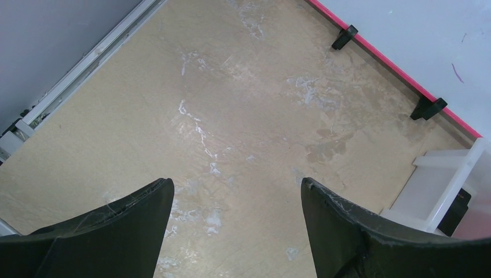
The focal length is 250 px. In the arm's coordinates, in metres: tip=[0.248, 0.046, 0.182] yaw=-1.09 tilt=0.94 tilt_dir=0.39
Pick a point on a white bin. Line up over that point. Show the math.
White bin: at (450, 170)
Where the gripper would land: (225, 175)
Offset right in the image: about 0.258 m
Offset up in the image: about 0.006 m
Image right, in the arm's axes = (cos(yaw), sin(yaw)) = (cos(-1.09), sin(-1.09)) = (0.462, -0.887)
Image up, in the arm's axes = (-sin(yaw), cos(yaw)) = (0.887, 0.462)
Move = offset right * image right + offset up * image up = 0.258 * (0.462, -0.887) + 0.006 * (0.887, 0.462) = (0.125, -0.226) m
Target = tip + move = (0.248, 0.046) + (0.125, -0.226) = (0.373, -0.180) m
Distance to move = sqrt(0.125^2 + (-0.226)^2) = 0.258 m
Lined up already (within 0.02 m)? 0.258 >= 0.02, so no
